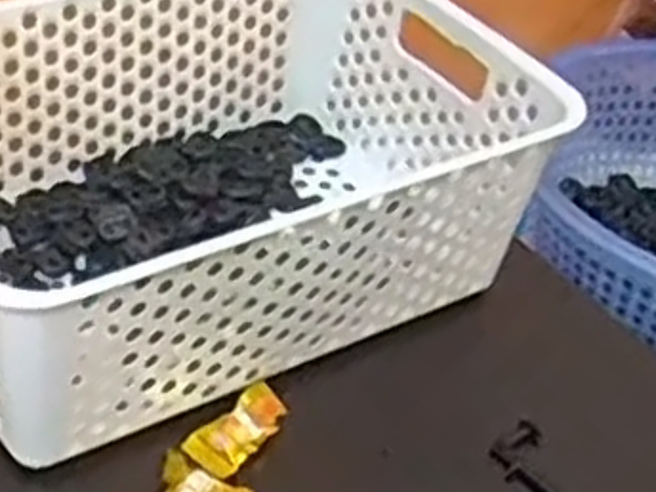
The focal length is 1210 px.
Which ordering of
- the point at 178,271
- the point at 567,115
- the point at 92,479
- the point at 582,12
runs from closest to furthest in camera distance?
the point at 178,271, the point at 92,479, the point at 567,115, the point at 582,12

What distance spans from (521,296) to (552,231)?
0.346 feet

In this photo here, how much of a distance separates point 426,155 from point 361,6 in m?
0.093

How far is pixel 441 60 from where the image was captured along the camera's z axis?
2.097 feet

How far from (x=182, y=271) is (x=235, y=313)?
4.9 cm

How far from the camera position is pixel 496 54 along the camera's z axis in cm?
60.3

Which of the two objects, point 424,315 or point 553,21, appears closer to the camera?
point 424,315

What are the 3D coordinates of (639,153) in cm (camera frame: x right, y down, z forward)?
(22.3, -6.8, 89.7)

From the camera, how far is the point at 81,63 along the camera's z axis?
61.5cm

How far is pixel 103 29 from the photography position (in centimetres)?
61.3

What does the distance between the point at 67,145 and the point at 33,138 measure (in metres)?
0.021

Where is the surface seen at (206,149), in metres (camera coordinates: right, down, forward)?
(-0.068, -0.054, 0.675)

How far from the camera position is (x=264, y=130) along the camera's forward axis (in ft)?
2.283

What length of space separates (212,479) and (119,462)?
1.71 inches

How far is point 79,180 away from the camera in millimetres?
646

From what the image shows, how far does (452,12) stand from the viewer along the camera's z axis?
61.9 centimetres

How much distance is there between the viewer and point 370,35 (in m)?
0.677

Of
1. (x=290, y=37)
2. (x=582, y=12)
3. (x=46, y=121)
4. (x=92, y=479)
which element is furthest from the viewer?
(x=582, y=12)

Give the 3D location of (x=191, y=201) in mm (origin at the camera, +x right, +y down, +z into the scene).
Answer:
(-71, -23, 628)

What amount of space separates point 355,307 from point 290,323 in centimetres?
4.2

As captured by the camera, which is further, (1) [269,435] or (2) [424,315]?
(2) [424,315]

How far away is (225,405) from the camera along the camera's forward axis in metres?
0.542

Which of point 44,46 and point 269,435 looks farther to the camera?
point 44,46
